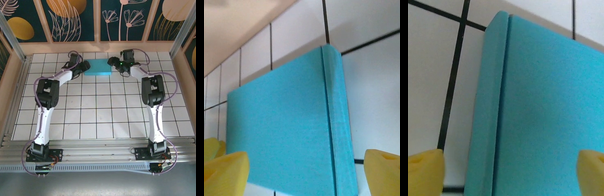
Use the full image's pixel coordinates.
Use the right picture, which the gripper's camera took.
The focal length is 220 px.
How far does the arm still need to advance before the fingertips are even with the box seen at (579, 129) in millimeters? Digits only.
40
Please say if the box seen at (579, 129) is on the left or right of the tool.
right
